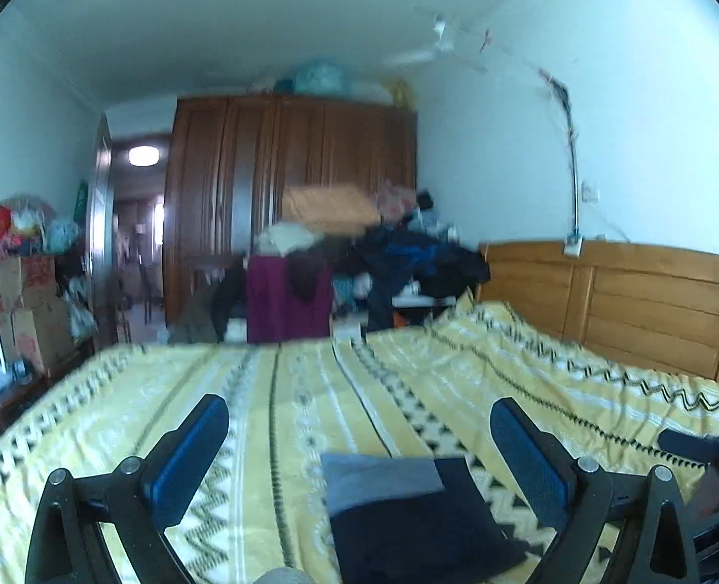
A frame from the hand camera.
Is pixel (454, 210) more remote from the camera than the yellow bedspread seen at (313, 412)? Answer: Yes
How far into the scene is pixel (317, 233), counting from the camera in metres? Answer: 1.77 m
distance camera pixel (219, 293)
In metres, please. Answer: 1.72 m
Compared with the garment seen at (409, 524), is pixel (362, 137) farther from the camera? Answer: Yes
